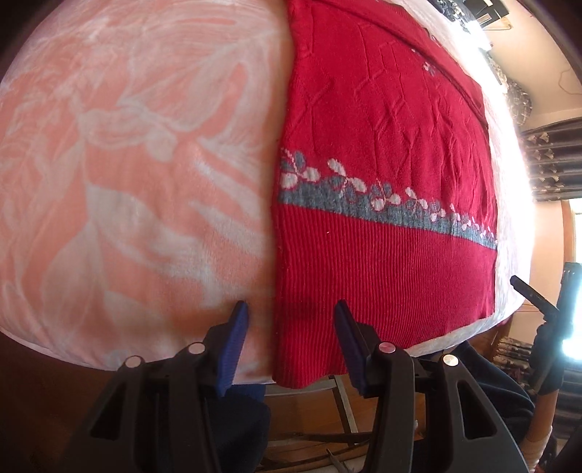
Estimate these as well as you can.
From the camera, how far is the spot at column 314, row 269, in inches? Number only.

5.1

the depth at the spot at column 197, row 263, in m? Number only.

0.107

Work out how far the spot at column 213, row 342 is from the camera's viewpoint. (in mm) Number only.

80

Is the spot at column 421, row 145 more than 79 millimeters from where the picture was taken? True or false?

True.

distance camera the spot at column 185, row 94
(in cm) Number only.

10.1

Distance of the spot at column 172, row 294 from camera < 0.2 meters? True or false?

True.

